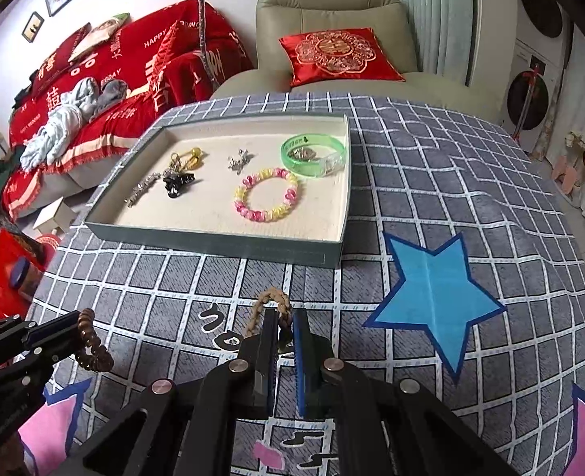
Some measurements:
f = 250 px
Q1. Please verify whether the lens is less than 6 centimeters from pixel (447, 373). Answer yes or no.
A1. No

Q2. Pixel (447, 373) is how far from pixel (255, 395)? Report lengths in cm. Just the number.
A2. 14.8

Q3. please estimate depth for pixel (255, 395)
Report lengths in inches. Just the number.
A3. 2.6

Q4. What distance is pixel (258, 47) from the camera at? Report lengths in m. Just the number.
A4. 0.939

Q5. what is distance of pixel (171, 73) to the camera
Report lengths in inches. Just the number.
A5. 26.8

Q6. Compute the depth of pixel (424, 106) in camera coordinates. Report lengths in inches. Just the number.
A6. 15.1

